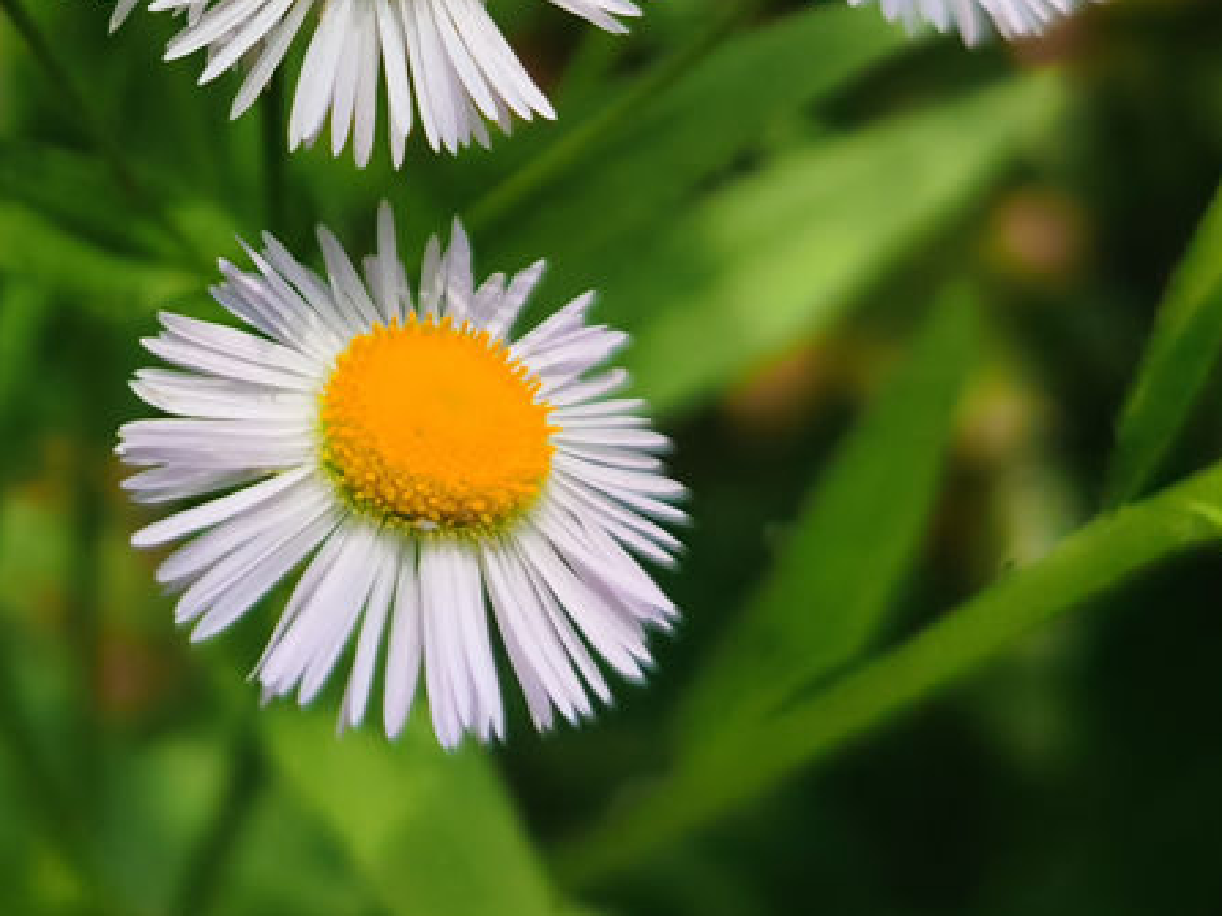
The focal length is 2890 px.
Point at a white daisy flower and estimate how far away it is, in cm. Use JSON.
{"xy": [408, 482], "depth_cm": 9.3}
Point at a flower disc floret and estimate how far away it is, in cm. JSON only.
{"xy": [436, 427], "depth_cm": 9.3}
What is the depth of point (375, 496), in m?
0.09
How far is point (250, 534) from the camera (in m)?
0.09
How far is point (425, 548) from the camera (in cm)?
9.4
